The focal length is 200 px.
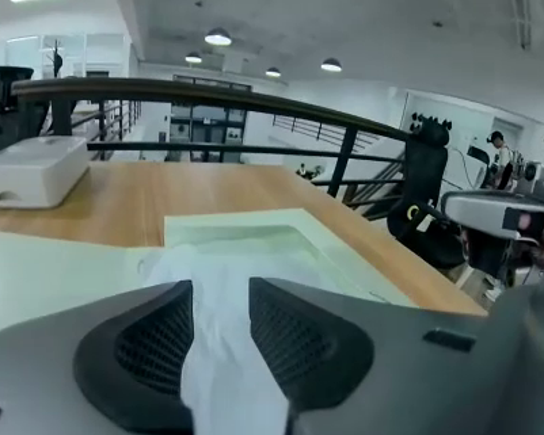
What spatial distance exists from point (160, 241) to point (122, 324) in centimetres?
25.6

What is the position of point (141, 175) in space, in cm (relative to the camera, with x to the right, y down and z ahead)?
(-33.6, -10.4, 45.2)

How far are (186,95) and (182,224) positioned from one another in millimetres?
563

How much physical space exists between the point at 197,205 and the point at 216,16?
5301mm

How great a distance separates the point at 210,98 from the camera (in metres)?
0.63

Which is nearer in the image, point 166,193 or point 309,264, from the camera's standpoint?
point 309,264

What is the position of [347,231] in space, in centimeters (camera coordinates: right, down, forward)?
(16.8, 3.2, 46.5)

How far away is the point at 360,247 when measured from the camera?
41.6 centimetres

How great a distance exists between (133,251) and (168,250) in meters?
0.05

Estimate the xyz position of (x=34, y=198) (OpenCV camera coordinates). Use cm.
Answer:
(-41.6, -1.4, 21.2)

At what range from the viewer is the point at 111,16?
79.64 inches

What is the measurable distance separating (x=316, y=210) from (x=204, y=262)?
1.097ft

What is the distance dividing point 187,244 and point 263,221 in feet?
0.38

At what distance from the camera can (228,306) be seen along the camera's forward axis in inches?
8.49

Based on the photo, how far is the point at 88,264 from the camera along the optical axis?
0.19 metres

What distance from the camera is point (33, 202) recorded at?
0.698ft

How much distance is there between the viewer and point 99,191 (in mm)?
337

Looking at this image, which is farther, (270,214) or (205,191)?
(205,191)

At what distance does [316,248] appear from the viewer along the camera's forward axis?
27.8cm

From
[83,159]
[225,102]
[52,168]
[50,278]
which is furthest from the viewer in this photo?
[225,102]

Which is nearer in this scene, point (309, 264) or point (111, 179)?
point (309, 264)

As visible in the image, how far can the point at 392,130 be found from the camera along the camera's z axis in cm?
133.5

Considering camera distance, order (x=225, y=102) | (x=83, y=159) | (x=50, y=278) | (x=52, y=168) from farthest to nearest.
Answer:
(x=225, y=102) → (x=83, y=159) → (x=52, y=168) → (x=50, y=278)
